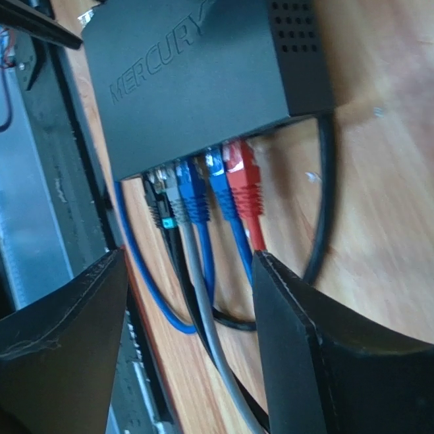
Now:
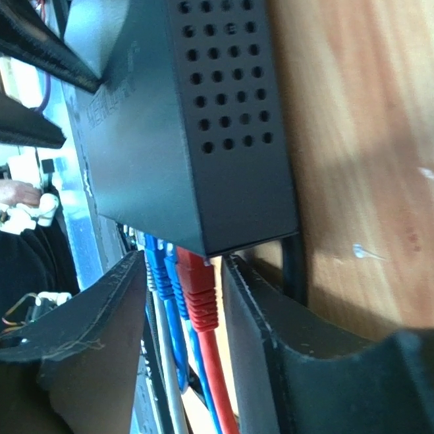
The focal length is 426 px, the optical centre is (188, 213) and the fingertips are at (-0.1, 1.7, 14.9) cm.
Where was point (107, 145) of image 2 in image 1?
[145, 108]
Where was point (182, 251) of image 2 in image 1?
[236, 150]
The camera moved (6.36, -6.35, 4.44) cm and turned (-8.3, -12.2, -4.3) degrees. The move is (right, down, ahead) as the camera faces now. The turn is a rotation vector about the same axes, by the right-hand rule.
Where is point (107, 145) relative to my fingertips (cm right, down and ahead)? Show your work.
Match in image 1: (145, 108)
Lens distortion: small
With the camera's turn undone = (145, 108) rotated by (8.3, 12.2, 4.3) degrees = (247, 39)
Disparity in x = 247 − 107 = 140 px
Pixels from centre = 247 − 188 = 59 px
Depth = (focal length × move right − pixels from centre × move ahead) / disparity = (426 × 6.36 − 59 × 4.44) / 140 = (2709.36 − 261.96) / 140 = 2447.4 / 140 = 17.5 cm
Right of the camera = (x − centre x) × depth / focal length = (107 − 188) × 17.5 / 426 = -3.3 cm
Down from the camera = (y − centre y) × depth / focal length = (145 − 213) × 17.5 / 426 = -2.8 cm
Offset = (right, down, depth) − fingertips = (-3.3, -2.8, 17.5) − (-0.1, 1.7, 14.9) = (-3.2, -4.5, 2.6) cm
Between the fingers? no
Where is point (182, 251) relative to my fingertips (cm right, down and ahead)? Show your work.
Match in image 1: (236, 150)
Lens distortion: small
With the camera's turn undone = (236, 150) rotated by (8.3, 12.2, 4.3) degrees = (343, 88)
Disparity in y = 88 − 251 = -163 px
Pixels from centre = 88 − 213 = -125 px
Depth = (focal length × move down − pixels from centre × move ahead) / disparity = (426 × (-6.35) − (-125) × 4.44) / (-163) = (-2705.1 − (-555)) / (-163) = -2150.1 / (-163) = 13.2 cm
Right of the camera = (x − centre x) × depth / focal length = (182 − 188) × 13.2 / 426 = -0.2 cm
Down from the camera = (y − centre y) × depth / focal length = (251 − 213) × 13.2 / 426 = 1.2 cm
Offset = (right, down, depth) − fingertips = (-0.2, 1.2, 13.2) − (-0.1, 1.7, 14.9) = (-0.1, -0.5, -1.7) cm
Between the fingers? maybe
